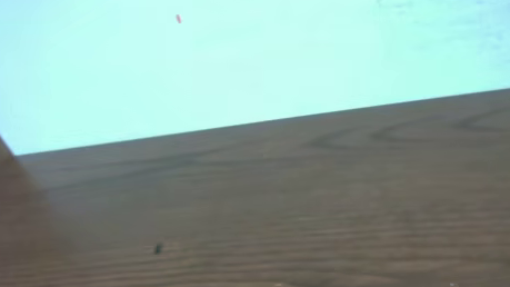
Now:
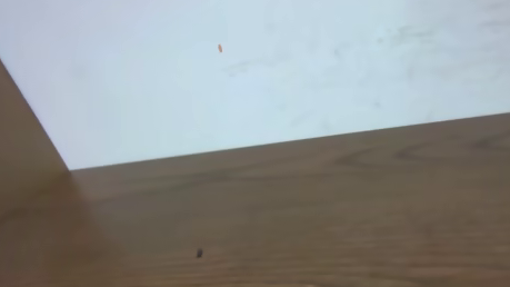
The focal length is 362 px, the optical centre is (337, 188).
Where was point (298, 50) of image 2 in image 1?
[266, 22]
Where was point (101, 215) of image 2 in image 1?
[50, 206]
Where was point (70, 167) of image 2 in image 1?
[15, 152]
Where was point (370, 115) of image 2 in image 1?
[346, 93]
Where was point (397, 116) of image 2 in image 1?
[375, 95]
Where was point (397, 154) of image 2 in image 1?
[375, 135]
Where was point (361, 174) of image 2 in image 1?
[337, 157]
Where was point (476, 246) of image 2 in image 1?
[458, 236]
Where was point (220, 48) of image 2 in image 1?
[178, 17]
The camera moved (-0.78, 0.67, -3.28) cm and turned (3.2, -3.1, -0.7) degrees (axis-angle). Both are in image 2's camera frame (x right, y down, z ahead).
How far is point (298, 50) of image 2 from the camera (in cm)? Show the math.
Same point in image 1: (266, 22)
Lens distortion: small
With the camera's turn undone = (266, 22) rotated by (-3.2, 3.1, 0.7) degrees = (289, 47)
Shift in x = 289 - 298 = -9 px, too small to triangulate
Estimated depth: about 54.2 cm
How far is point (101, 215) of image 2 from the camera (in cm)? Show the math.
Same point in image 1: (50, 206)
Lens distortion: small
With the camera's turn undone = (50, 206) rotated by (-3.2, 3.1, 0.7) degrees = (79, 222)
Shift in x = 79 - 101 = -22 px
Pixels from centre = 79 - 337 = -258 px
Depth = (focal length * move right - pixels from centre * move ahead) / shift = (362 * (-0.78) - (-258) * (-3.28)) / (-22) = (-282.36 - 846.24) / (-22) = -1128.6 / (-22) = 51.3 cm
